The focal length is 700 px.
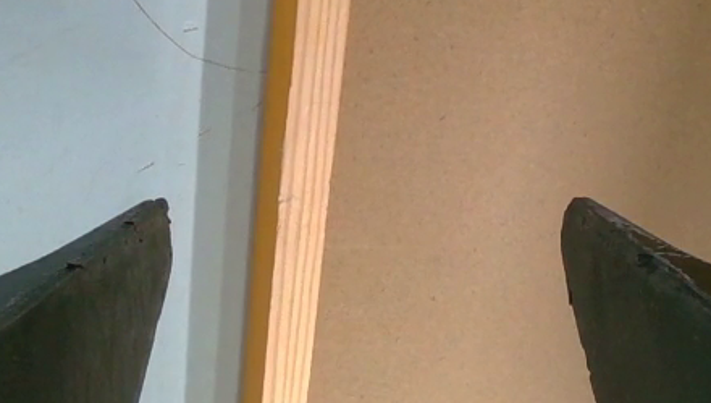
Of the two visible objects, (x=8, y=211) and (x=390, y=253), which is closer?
(x=8, y=211)

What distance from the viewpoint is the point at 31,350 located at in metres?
0.092

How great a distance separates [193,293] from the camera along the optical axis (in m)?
0.210

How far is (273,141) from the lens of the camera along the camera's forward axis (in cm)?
19.7

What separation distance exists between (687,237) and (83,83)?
252 mm

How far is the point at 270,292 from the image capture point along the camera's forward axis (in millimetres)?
210

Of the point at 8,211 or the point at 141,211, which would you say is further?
the point at 8,211

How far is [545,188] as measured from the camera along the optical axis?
255 millimetres

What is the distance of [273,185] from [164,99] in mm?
39

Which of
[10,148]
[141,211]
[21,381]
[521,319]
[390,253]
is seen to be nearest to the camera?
[21,381]

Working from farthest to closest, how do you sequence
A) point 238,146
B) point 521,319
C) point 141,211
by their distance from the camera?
point 521,319 > point 238,146 > point 141,211

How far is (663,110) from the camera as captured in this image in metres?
0.267

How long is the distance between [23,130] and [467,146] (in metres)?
0.135

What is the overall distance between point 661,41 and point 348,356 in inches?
6.42

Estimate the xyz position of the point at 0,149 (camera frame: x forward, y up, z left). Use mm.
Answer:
(173, 13, 88)

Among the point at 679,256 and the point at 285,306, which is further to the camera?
the point at 285,306

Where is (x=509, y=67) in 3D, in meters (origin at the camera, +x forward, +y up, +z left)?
(0.229, 0.045, -0.052)

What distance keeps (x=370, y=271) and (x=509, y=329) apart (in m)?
0.072

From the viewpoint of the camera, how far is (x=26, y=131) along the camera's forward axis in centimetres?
17.4

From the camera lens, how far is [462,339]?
26.3cm

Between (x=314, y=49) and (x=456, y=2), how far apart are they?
0.054 meters

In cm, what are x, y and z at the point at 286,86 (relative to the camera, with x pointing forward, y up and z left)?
(18.9, 3.2, 1.9)

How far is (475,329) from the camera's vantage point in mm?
264
